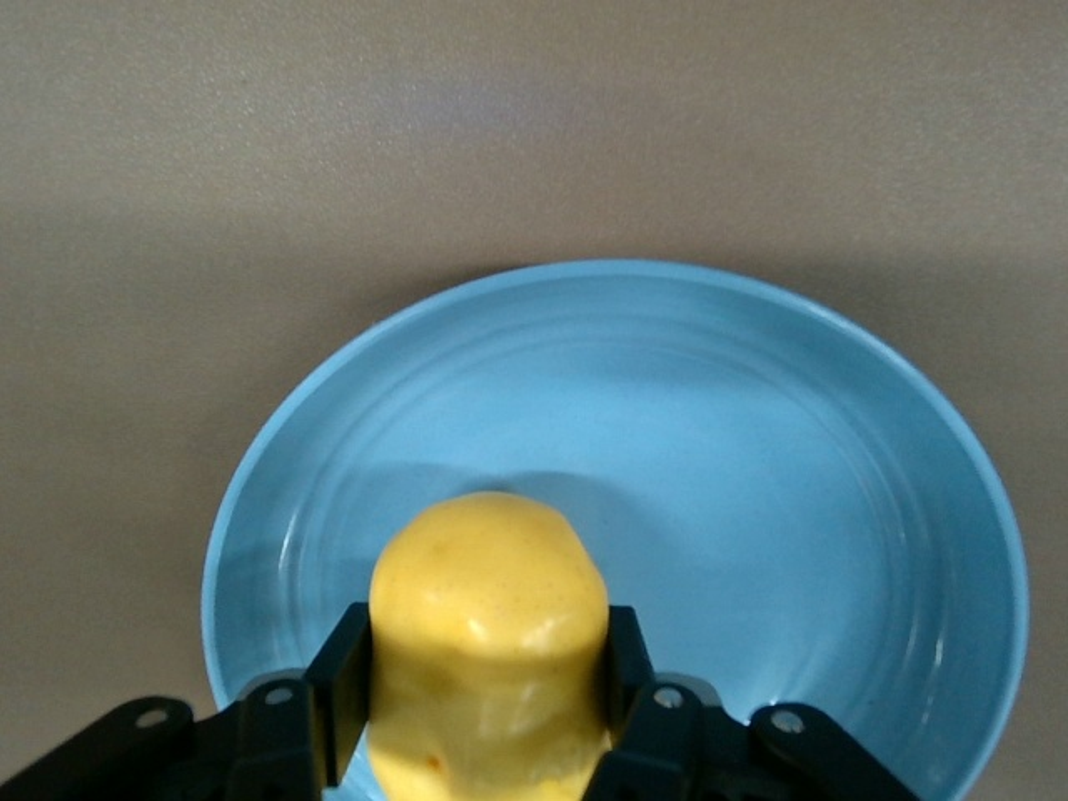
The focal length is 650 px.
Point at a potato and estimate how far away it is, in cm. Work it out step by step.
Location: (486, 634)
Opposite edges: (372, 646), (603, 646)
Size in pixels = 603 - 372 = 231 px
Actual size ≈ 4.9 cm
Distance from the camera = focal length * actual size / size in pixels = 650 * 4.9 / 231 = 13.8 cm
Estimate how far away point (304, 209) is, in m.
0.15
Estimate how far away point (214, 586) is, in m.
0.15
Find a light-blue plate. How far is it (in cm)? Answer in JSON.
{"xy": [801, 469], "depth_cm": 16.0}
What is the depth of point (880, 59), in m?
0.14
